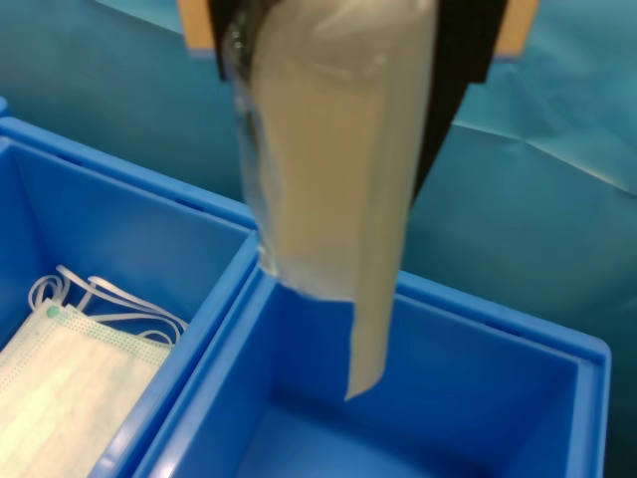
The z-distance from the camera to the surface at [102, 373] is 34.3 centimeters.
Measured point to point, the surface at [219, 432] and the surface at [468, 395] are 12.0 centimeters apart.
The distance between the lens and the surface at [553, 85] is 35.0 centimeters.
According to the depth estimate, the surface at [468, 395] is 29.7 centimeters from the camera.
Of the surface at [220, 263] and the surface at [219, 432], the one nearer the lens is the surface at [219, 432].
